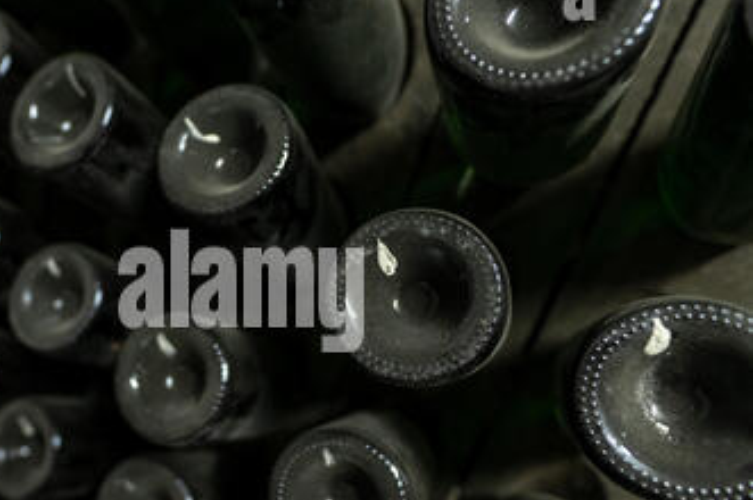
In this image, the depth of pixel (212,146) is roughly 745mm.
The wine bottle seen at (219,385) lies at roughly 743mm from the camera.
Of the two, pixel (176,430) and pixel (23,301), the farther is pixel (23,301).
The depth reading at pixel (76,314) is 853mm.
